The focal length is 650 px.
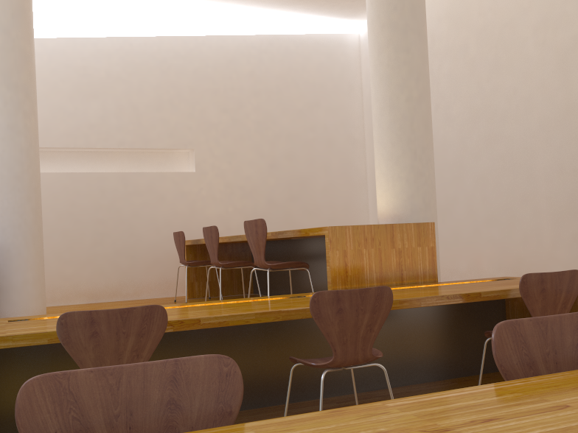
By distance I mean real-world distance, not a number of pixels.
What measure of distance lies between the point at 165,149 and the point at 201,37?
4.45ft

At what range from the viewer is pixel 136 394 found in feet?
3.67

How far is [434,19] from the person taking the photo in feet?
22.9

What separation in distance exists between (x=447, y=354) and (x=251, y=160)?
4.10 metres

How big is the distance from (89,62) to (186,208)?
6.13 ft

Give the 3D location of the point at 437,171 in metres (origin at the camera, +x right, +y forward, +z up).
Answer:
(1.56, 6.98, 0.47)

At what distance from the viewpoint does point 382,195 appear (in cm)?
476

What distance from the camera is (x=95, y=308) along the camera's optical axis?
20.1 ft

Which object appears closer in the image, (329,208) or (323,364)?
(323,364)

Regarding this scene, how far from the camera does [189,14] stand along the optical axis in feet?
24.8

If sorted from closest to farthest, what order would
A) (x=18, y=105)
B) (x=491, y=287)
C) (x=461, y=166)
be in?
(x=491, y=287) → (x=18, y=105) → (x=461, y=166)

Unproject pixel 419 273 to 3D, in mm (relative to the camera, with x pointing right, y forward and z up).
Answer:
(809, 4101, -357)

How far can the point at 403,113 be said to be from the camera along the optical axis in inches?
184

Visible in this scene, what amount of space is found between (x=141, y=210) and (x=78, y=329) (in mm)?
4927

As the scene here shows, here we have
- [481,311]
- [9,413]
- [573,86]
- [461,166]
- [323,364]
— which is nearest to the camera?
[323,364]

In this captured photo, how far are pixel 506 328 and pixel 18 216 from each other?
13.6 feet

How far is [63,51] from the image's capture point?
6814mm

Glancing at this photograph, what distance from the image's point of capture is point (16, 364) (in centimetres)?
305

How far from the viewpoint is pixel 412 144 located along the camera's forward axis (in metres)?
4.66

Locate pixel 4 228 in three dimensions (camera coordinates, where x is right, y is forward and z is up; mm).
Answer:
(-2091, 4730, -89)

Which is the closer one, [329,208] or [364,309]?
[364,309]

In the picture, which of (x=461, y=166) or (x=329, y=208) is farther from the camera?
(x=329, y=208)

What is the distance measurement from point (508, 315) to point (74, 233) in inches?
175
